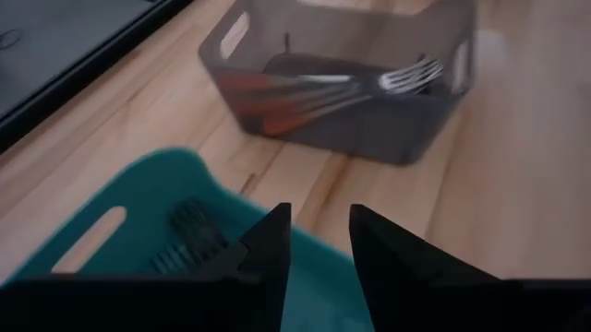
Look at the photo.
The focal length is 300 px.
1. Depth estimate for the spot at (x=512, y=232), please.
Close to 21.4 centimetres.
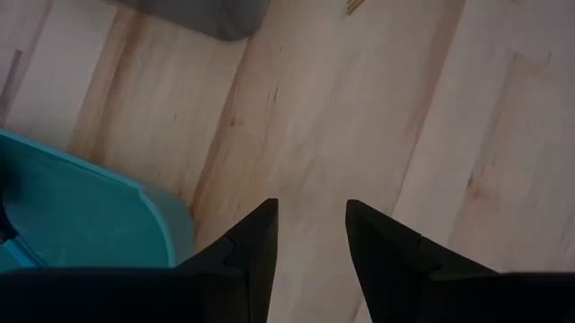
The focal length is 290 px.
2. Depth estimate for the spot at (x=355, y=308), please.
Close to 20.5 centimetres.
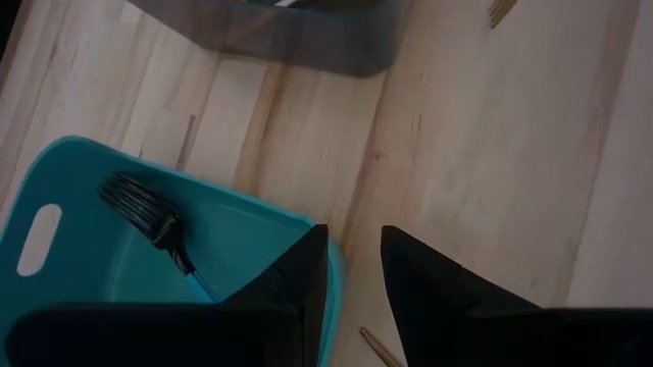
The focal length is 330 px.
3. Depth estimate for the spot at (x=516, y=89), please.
Close to 20.9 centimetres.
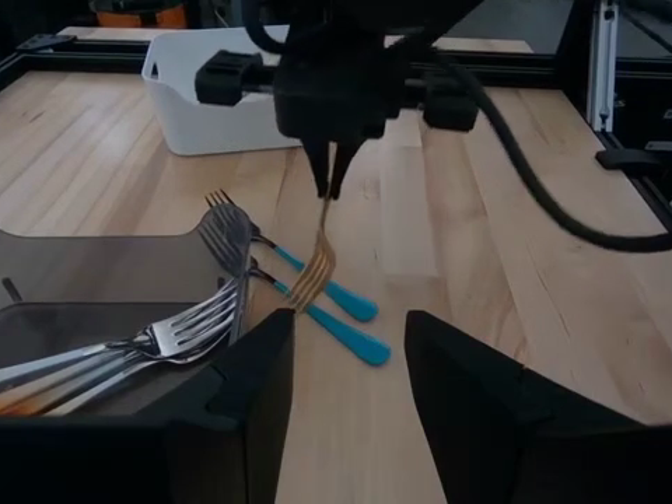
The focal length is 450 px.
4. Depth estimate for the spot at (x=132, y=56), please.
Close to 60.2 centimetres.
